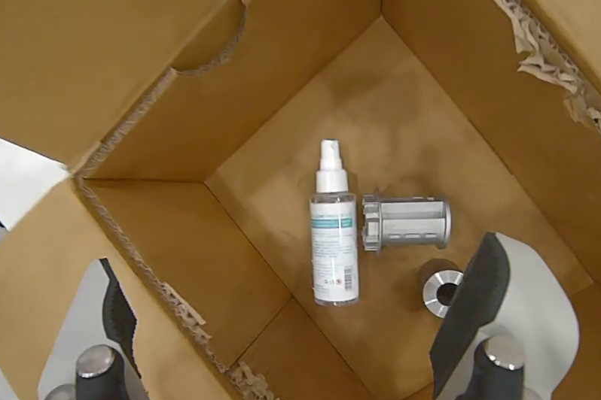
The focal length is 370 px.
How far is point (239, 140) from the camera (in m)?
0.334
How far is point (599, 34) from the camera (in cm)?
14.2
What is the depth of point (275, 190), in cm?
34.6
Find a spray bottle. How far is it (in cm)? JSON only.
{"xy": [334, 235], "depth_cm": 29.8}
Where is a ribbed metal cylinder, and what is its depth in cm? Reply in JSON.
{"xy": [407, 220], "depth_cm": 28.2}
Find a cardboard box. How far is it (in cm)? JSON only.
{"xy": [516, 14], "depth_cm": 15.6}
